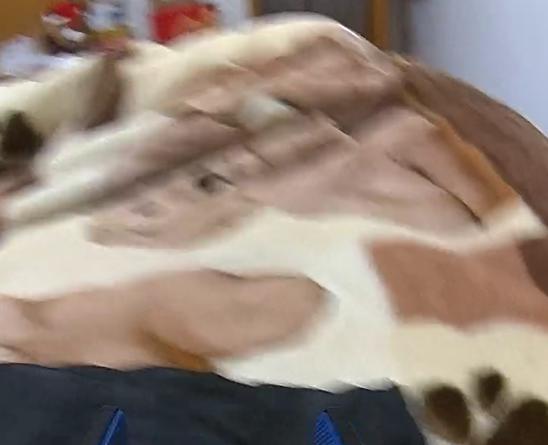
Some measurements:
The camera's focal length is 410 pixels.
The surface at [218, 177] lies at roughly 50 cm from the camera.
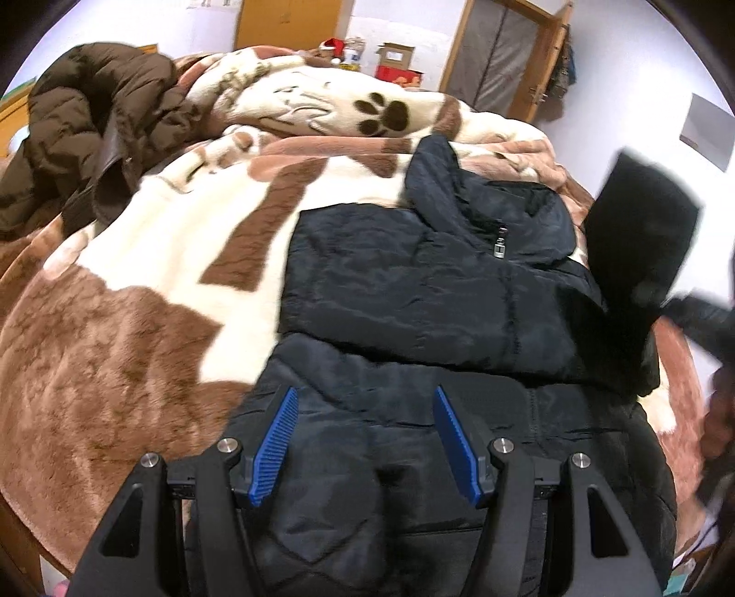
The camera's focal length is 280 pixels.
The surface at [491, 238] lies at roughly 34 cm from the camera.
